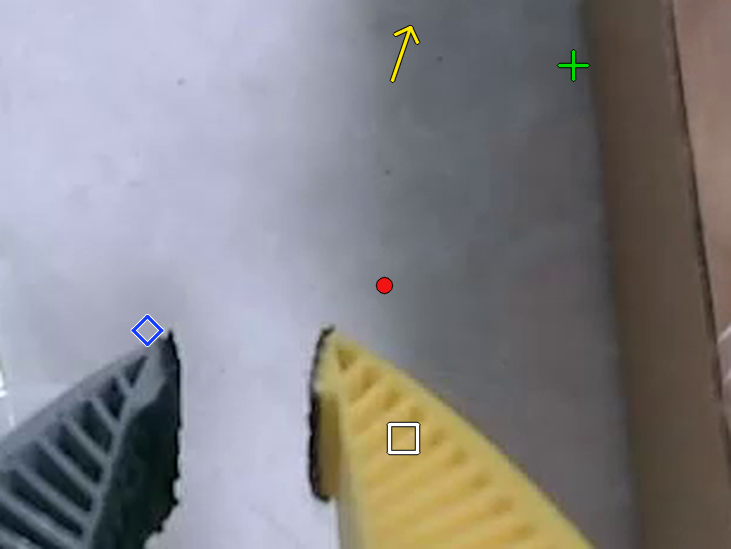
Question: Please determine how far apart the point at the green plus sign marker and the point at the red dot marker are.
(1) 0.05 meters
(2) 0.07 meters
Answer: 1

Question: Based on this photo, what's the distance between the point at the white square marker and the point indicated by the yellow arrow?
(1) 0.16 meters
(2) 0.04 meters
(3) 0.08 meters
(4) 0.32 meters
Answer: 3

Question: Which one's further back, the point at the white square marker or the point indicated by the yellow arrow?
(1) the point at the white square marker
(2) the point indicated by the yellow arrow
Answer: 2

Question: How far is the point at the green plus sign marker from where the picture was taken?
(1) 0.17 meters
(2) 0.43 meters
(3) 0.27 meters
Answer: 1

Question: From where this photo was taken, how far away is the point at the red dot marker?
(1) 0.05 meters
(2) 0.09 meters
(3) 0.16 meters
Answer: 3

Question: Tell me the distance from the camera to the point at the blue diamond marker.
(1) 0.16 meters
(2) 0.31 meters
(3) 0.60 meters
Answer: 1

